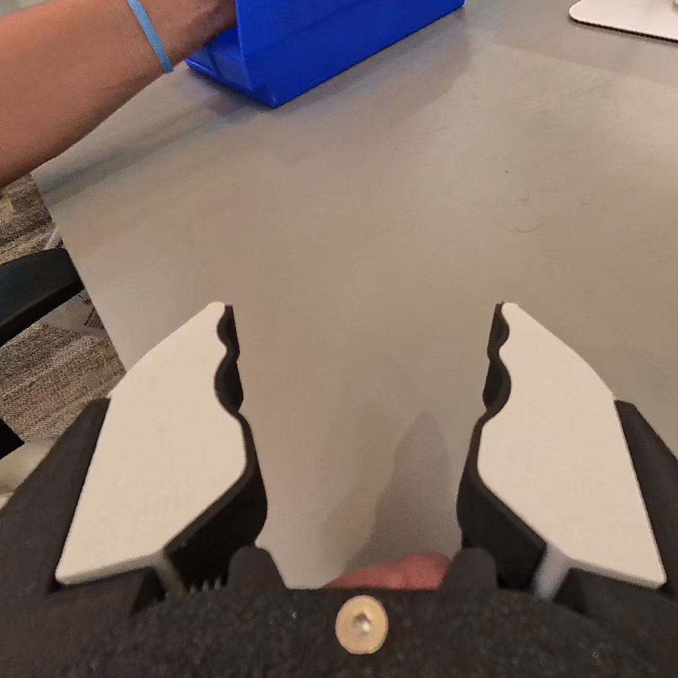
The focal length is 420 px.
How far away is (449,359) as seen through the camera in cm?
20.1

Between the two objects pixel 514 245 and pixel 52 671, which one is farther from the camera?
pixel 514 245

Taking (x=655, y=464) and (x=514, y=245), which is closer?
(x=655, y=464)

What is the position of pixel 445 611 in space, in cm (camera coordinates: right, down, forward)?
(1.3, 3.3, 5.0)

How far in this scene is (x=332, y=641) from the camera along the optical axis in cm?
4.9

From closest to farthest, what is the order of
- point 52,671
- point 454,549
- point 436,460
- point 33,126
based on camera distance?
1. point 52,671
2. point 454,549
3. point 436,460
4. point 33,126

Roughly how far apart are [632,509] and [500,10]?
1.777 ft

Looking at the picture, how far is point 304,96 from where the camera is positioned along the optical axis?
15.72 inches

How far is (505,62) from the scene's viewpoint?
0.364 metres

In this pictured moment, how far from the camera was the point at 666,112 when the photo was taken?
27.8 centimetres

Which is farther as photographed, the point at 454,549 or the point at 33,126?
the point at 33,126

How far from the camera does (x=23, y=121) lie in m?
0.328

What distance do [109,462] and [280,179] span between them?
284mm

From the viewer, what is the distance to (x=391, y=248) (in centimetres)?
25.5

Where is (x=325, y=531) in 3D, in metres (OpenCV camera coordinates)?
(-0.004, 0.076, 0.168)

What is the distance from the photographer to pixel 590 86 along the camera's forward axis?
0.316m

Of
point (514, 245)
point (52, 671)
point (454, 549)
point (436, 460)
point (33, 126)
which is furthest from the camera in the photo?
point (33, 126)

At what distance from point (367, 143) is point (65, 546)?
0.329 metres

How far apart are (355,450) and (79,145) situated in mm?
422

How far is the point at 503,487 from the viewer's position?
68 millimetres

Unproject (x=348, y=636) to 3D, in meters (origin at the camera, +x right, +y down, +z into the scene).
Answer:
(0.002, 0.035, 0.050)

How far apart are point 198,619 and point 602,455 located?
0.068 m
